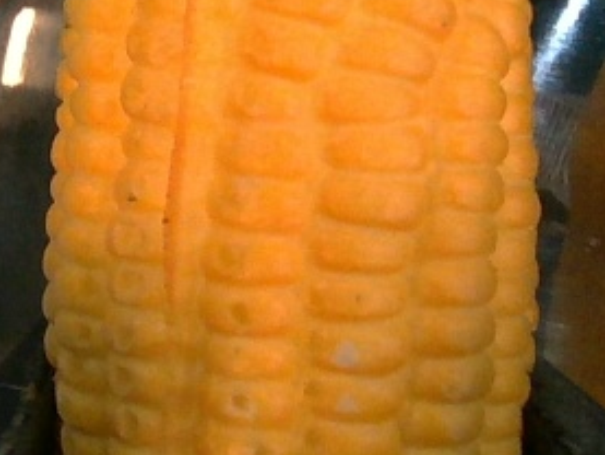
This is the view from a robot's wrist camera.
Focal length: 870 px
What distance separates the surface at x=123, y=285 from the camera?
Options: 2.9 inches | 1.5 inches | 5.5 inches | 10.6 inches
2.9 inches
Depth of the corn at pixel x=295, y=160 from the viewer?
Options: 2.8 inches | 0.6 inches | 1.3 inches | 0.3 inches
2.8 inches
How far do you reckon the corn at pixel x=295, y=160 is from the surface at x=245, y=68?
0.3 inches
What's the z-distance of the surface at x=509, y=427 from the camera?
Options: 2.3 inches | 4.5 inches | 3.2 inches | 6.4 inches
3.2 inches
In this picture, how far from the camera is the surface at x=245, y=68?
Options: 2.8 inches | 1.9 inches
2.8 inches
How far do you reckon the surface at x=160, y=318 is from the surface at x=534, y=160?
Options: 1.4 inches | 0.8 inches | 0.4 inches
1.4 inches
Estimate the distance between the camera and the surface at x=16, y=379.
Options: 3.1 inches | 1.6 inches
3.1 inches
